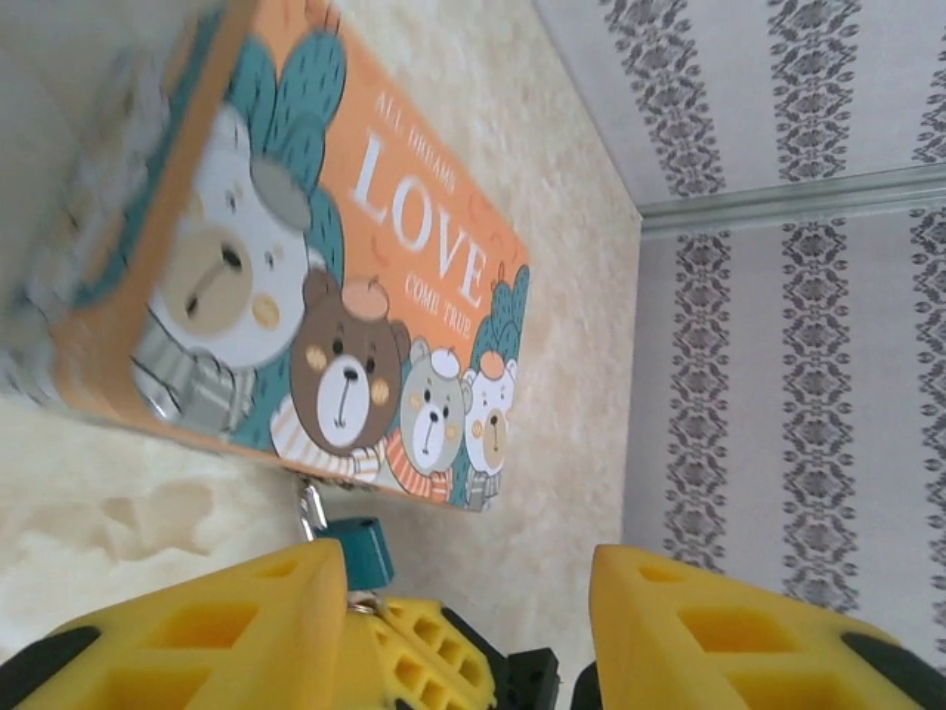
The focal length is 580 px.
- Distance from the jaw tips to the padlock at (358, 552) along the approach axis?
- 8.7 centimetres.
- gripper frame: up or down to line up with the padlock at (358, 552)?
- Down.
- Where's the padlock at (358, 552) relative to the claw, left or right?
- Left.
